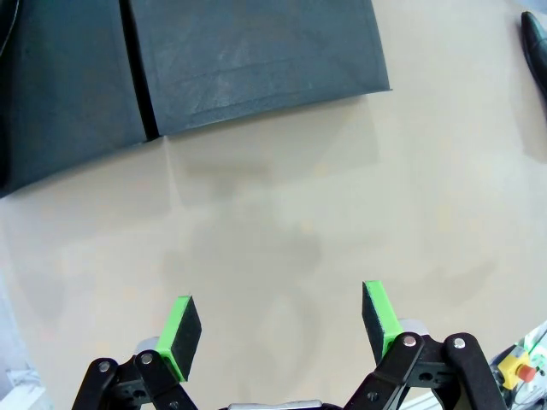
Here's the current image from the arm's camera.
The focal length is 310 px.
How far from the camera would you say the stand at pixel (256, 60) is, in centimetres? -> 24.0 cm
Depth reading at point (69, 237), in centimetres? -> 29.2 cm
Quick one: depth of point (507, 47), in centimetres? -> 35.2 cm
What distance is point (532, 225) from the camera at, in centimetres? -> 36.5 cm
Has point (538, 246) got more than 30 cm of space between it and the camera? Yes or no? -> yes
